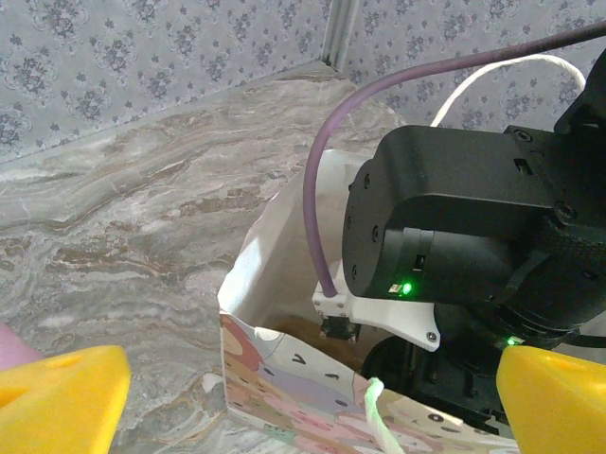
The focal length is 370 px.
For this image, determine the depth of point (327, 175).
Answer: about 225 mm
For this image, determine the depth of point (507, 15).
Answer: about 606 mm
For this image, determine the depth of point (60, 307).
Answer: about 404 mm
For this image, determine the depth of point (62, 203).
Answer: about 490 mm
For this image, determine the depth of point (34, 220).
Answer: about 467 mm
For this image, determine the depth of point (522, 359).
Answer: about 84 mm
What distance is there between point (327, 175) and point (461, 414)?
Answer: about 149 mm
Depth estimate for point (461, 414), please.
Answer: about 189 mm
